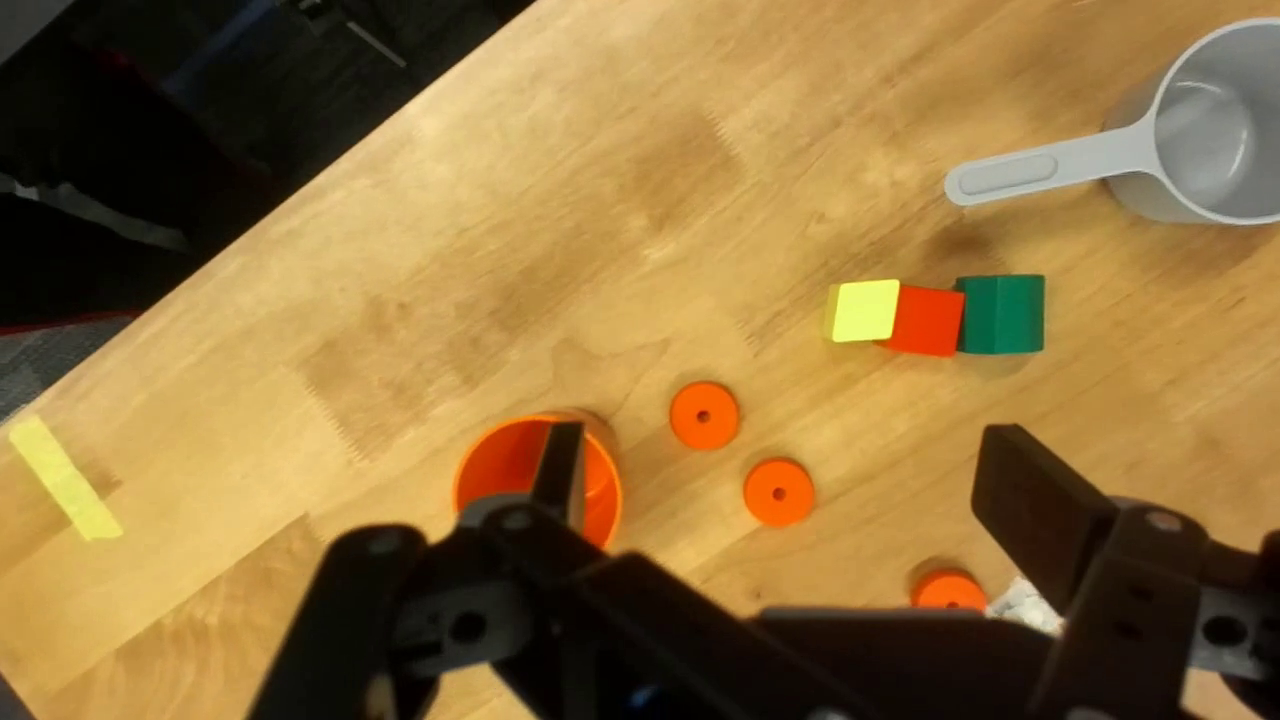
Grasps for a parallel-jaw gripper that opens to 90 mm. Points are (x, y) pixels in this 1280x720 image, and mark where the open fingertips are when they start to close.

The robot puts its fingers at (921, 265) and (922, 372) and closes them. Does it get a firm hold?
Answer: Yes

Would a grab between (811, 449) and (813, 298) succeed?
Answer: No

